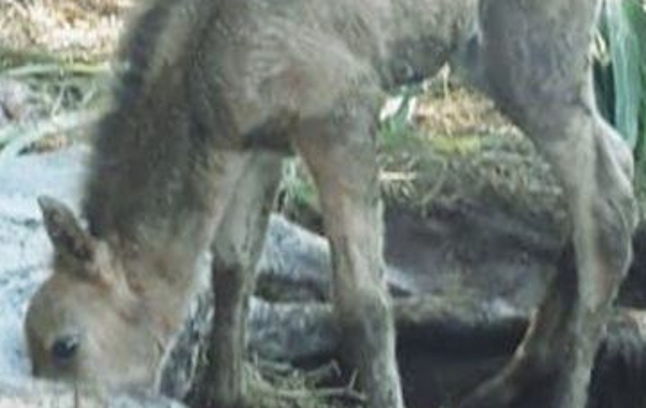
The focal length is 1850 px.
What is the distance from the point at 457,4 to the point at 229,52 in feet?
2.33

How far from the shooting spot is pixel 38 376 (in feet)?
16.1

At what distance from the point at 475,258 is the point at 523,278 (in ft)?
0.73

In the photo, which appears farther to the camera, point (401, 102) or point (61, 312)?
point (401, 102)

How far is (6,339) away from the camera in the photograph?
5.08 meters

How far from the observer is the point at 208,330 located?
5751mm

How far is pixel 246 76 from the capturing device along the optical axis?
4961mm

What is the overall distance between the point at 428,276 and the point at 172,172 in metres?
1.70

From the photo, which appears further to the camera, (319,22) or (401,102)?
(401,102)

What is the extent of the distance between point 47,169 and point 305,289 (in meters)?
0.97

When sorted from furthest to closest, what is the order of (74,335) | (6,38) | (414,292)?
(6,38)
(414,292)
(74,335)

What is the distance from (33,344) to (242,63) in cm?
94

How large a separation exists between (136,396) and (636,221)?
6.33ft

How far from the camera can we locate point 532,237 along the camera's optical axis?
6.64m

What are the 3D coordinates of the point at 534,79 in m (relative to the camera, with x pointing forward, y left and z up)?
(5.42, -0.61, 0.36)

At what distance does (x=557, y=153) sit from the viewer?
18.2ft

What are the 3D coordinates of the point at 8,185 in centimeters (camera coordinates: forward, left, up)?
(605, 104, 6)

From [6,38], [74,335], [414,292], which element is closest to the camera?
[74,335]

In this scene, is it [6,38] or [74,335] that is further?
[6,38]

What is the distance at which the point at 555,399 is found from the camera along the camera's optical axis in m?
5.63

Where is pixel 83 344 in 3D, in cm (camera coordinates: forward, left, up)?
(494, 65, -38)

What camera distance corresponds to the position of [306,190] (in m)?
6.85

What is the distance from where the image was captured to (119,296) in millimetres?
5035
